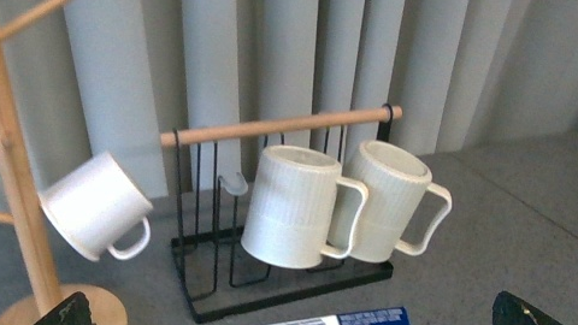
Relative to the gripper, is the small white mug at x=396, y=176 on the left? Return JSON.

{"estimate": false}

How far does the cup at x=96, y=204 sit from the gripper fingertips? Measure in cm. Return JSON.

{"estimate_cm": 30.7}

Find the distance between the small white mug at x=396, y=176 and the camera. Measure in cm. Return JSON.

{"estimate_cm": 42.7}

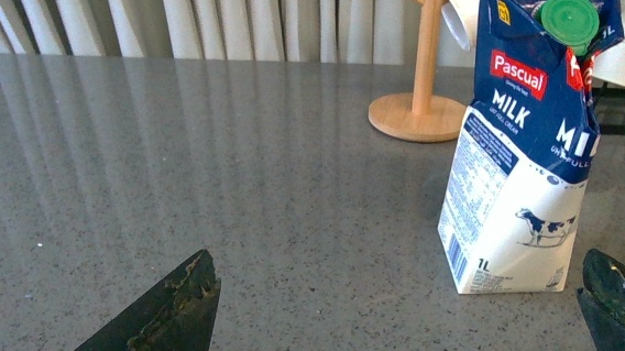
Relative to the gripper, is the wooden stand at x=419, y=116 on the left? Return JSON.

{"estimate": false}

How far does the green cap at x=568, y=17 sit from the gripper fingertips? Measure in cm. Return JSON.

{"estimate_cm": 18.5}

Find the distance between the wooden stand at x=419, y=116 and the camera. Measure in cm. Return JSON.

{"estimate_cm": 53.1}

